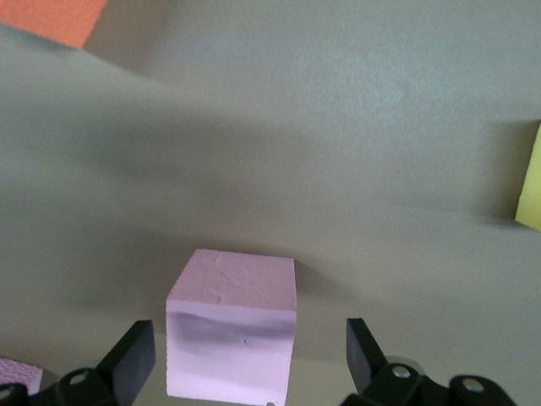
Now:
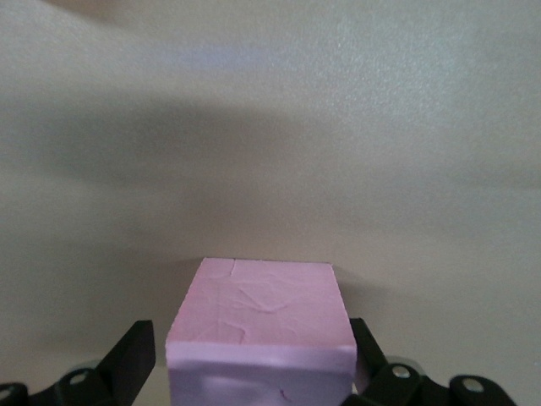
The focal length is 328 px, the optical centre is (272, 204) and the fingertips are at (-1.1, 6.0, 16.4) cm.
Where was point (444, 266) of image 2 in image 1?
[382, 267]
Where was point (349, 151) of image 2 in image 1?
[313, 173]
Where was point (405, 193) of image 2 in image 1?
[353, 208]
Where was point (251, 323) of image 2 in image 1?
[226, 293]
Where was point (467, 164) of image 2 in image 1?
[399, 190]
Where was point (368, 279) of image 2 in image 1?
[323, 273]
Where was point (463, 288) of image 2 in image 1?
[396, 285]
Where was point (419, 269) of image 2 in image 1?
[363, 268]
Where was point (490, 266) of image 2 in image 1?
[417, 269]
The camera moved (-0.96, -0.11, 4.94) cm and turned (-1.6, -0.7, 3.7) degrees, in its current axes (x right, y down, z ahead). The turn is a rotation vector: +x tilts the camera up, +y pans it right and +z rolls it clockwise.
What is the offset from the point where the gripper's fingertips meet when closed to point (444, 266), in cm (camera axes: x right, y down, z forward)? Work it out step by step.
Same point in image 1: (382, 267)
Lens distortion: small
Without the rotation = (382, 267) rotated by (1.6, 0.7, -3.7) degrees = (389, 250)
Disparity in x = 389 - 444 = -55 px
Pixels from centre = 389 - 272 = 117 px
Depth = (focal length · move right - pixels from centre · move ahead) / disparity = (328 · (-0.96) - 117 · 4.94) / (-55) = (-314.88 - 577.98) / (-55) = -892.86 / (-55) = 16.2 cm
Right of the camera = (x - centre x) · depth / focal length = (444 - 272) · 16.2 / 328 = 8.5 cm
Down from the camera = (y - centre y) · depth / focal length = (266 - 204) · 16.2 / 328 = 3.1 cm
From the fingertips = (right, down, depth) - fingertips = (8.5, 3.1, 16.2) - (-1.1, 6.0, 16.4) = (9.6, -2.9, -0.2) cm
Is that point where the fingertips would close? no
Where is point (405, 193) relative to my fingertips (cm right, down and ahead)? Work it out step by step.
Same point in image 1: (353, 208)
Lens distortion: small
Without the rotation = (353, 208) rotated by (1.6, 0.7, -3.7) degrees = (357, 193)
Disparity in x = 357 - 405 = -48 px
Pixels from centre = 357 - 272 = 85 px
Depth = (focal length · move right - pixels from centre · move ahead) / disparity = (328 · (-0.96) - 85 · 4.94) / (-48) = (-314.88 - 419.9) / (-48) = -734.78 / (-48) = 15.3 cm
Right of the camera = (x - centre x) · depth / focal length = (405 - 272) · 15.3 / 328 = 6.2 cm
Down from the camera = (y - centre y) · depth / focal length = (193 - 204) · 15.3 / 328 = -0.5 cm
From the fingertips = (right, down, depth) - fingertips = (6.2, -0.5, 15.3) - (-1.1, 6.0, 16.4) = (7.3, -6.5, -1.1) cm
Is that point where the fingertips would close? no
